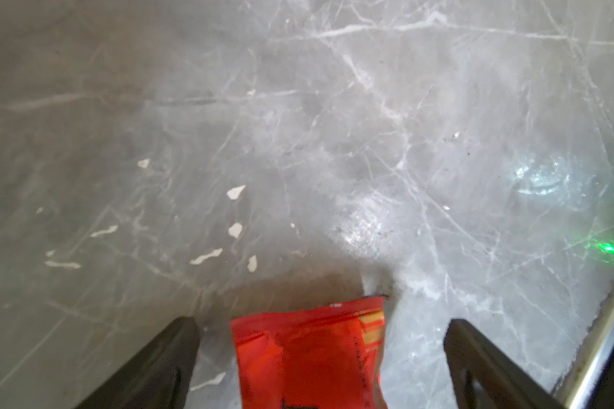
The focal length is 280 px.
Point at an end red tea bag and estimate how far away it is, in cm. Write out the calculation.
Pixel: (309, 356)
Opposite edges: (239, 372), (380, 365)
Size in pixels = sqrt((380 - 239)**2 + (372 - 365)**2) = 141 px
Physical size ~ 4.9 cm
Depth = focal length * physical size / size in pixels = 280 * 4.9 / 141 = 9.7 cm
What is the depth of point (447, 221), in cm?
12.4
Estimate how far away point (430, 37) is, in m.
0.120
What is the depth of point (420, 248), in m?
0.121
